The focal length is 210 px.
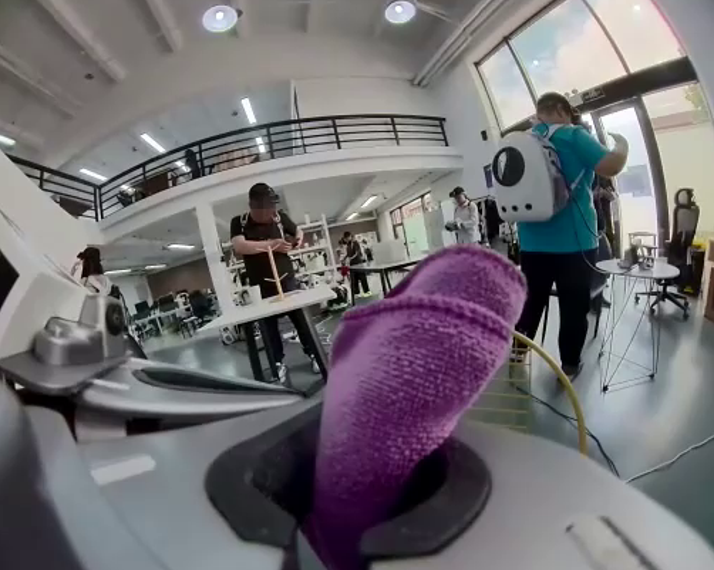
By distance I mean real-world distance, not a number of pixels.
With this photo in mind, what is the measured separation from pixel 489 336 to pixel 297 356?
2.246 meters

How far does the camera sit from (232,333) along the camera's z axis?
2829 mm

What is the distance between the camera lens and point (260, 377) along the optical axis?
1.050 metres

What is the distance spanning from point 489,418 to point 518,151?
130.6 centimetres

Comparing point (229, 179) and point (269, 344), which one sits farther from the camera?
point (229, 179)

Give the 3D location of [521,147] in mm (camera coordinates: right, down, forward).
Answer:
(746, -635, 751)

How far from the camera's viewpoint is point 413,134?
404.5cm

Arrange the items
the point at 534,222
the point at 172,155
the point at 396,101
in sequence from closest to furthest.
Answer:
the point at 534,222
the point at 172,155
the point at 396,101

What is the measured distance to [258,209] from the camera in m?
1.409

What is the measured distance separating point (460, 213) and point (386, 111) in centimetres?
309.9

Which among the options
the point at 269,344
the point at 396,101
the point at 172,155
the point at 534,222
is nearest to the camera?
the point at 534,222

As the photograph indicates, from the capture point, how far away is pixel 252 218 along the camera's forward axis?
4.750ft

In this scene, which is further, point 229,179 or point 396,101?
point 396,101

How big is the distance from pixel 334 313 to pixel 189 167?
387.9 centimetres

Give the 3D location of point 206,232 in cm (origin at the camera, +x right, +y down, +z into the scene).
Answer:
(-254.1, -91.4, 318.4)

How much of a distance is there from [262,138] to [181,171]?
5.513ft

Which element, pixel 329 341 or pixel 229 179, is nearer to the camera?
pixel 329 341

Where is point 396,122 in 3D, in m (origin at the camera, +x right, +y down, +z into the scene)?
(0.818, -3.391, 3.894)

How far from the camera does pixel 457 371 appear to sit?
0.055 metres

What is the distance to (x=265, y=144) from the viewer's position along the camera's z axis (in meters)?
3.432

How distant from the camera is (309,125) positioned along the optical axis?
11.632ft

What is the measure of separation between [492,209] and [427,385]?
4476 millimetres

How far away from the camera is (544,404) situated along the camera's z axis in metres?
0.813
